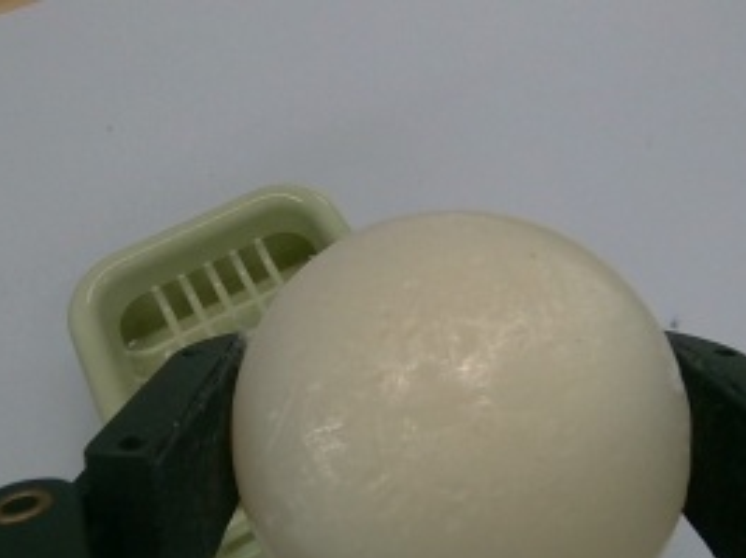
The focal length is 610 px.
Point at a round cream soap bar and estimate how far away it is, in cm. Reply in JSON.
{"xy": [461, 427], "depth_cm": 7.2}
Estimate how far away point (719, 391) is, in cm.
8.1
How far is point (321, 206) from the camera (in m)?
0.184
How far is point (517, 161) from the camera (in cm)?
23.2
